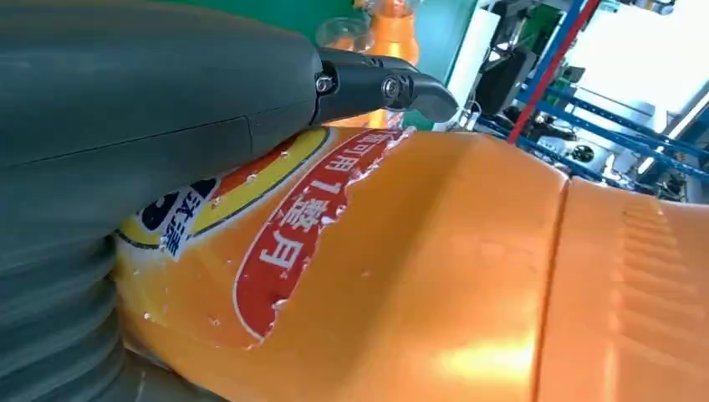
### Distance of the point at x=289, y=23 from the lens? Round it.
35 centimeters.

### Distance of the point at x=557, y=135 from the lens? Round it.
340 centimeters.

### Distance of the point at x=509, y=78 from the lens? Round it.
109 centimeters.

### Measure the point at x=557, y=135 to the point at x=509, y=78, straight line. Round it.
273 centimeters.

